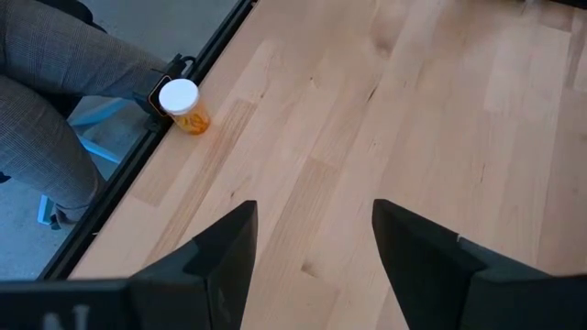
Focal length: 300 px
Question: Say whether the bottle is less than 4.5 inches from the pincer tips. Return JSON.
Answer: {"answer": false}

